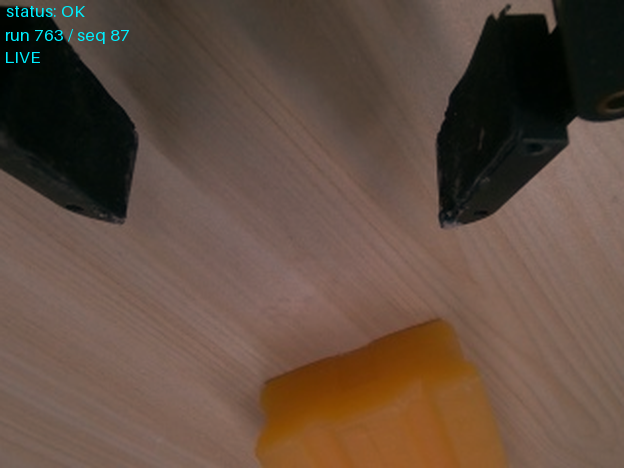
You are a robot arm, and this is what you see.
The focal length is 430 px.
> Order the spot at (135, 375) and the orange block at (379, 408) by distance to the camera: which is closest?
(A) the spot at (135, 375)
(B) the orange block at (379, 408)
(B)
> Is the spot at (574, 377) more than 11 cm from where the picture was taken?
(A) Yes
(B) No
(A)
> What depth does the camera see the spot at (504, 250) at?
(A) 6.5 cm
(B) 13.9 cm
(B)
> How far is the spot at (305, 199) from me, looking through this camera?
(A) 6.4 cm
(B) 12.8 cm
(B)
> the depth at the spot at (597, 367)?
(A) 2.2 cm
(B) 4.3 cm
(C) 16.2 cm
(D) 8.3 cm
(C)
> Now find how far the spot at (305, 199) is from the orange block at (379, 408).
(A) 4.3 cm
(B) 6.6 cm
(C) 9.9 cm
(B)
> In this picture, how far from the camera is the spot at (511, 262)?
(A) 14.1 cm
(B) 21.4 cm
(A)
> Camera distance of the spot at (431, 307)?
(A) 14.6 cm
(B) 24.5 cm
(A)
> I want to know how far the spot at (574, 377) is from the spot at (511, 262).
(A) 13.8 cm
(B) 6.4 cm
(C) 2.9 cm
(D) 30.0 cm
(B)
